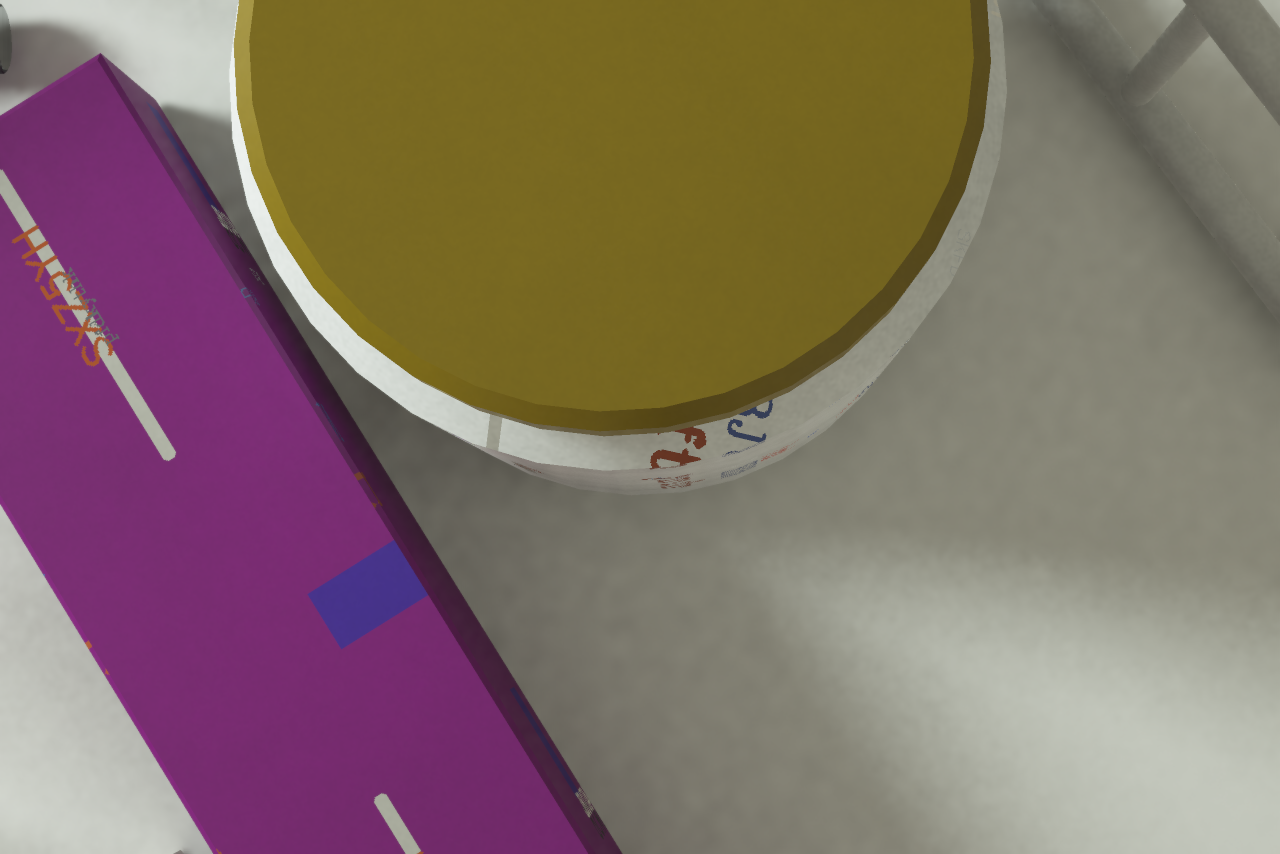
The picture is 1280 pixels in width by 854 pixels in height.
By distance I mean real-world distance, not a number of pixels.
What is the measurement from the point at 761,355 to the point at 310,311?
5.4 cm

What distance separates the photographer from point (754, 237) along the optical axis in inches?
11.93

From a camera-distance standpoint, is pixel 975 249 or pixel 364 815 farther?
pixel 975 249

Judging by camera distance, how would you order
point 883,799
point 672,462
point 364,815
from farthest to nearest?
point 883,799
point 364,815
point 672,462

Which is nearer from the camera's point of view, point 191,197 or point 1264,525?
point 191,197

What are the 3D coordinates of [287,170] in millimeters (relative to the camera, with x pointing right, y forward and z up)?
(-37, 305, 27)

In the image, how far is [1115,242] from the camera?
1.403 ft

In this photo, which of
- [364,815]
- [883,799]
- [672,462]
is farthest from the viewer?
[883,799]

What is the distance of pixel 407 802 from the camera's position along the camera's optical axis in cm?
38.6

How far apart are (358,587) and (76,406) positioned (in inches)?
1.80

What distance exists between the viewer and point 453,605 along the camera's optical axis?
15.87 inches

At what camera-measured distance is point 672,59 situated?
30.4 cm

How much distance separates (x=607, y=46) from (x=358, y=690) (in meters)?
0.117

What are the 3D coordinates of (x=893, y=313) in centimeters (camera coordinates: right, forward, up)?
(2.8, 31.9, 1.3)

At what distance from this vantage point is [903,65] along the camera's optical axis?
11.95 inches

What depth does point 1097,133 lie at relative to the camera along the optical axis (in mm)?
429

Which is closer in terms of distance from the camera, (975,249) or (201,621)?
(201,621)

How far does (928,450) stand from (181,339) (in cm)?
11.3

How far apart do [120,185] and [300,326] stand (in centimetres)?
4.7

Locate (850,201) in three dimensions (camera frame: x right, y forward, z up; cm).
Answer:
(2.2, 30.3, 2.4)

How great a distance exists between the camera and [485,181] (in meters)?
0.304

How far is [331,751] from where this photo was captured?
0.386 metres
